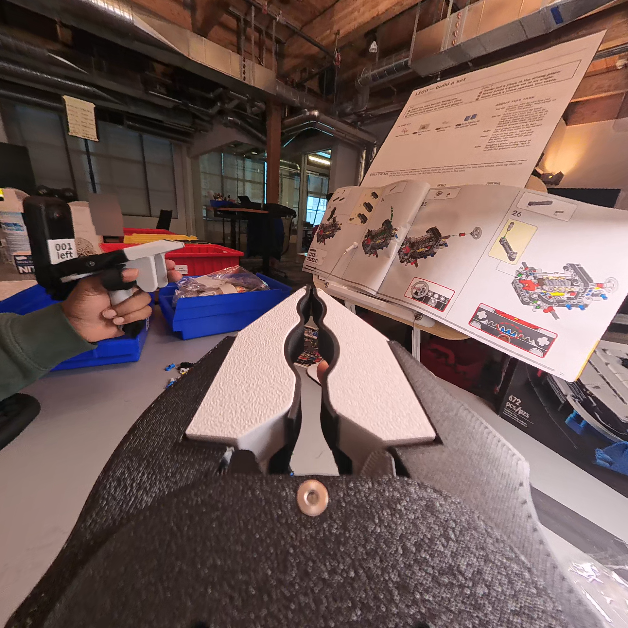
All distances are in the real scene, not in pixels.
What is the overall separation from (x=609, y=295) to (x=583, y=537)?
0.806ft

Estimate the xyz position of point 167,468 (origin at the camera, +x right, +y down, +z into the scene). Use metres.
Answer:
(-0.032, 0.034, 0.058)

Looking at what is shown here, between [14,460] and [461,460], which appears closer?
[461,460]

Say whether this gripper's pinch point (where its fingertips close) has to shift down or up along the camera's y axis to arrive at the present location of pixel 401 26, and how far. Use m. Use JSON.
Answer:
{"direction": "up", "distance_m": 3.598}

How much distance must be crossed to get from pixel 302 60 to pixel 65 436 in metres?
4.97

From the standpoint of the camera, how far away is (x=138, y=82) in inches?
171.26

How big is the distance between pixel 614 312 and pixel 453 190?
0.773ft

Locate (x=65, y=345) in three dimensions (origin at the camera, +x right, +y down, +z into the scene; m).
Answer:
(-0.320, 0.040, 0.339)

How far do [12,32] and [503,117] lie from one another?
6347 mm

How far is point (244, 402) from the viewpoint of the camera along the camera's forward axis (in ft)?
0.24

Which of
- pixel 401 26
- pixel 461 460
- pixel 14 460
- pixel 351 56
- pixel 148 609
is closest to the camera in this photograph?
pixel 148 609

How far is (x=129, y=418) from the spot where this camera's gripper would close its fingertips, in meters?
0.36

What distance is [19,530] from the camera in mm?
230

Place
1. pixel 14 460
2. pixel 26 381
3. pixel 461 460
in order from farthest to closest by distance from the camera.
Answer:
pixel 26 381
pixel 14 460
pixel 461 460

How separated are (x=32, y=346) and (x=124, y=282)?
0.441 feet

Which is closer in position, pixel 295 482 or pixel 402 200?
pixel 295 482

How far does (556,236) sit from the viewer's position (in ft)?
0.99

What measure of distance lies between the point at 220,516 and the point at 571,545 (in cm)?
38.8

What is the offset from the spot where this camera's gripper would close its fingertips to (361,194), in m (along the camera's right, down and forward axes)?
(0.094, -0.222, 0.369)

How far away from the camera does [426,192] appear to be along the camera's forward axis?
0.41 meters

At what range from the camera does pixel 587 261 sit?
0.29 meters

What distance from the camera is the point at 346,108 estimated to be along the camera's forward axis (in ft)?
13.45

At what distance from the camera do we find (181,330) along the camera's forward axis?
578 mm

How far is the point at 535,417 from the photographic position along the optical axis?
386 millimetres

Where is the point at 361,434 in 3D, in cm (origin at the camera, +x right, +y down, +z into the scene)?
(1.2, 3.1, 6.7)

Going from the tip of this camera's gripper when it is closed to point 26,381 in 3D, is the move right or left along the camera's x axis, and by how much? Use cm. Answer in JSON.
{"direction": "left", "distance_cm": 36.5}

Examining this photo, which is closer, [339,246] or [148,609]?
[148,609]
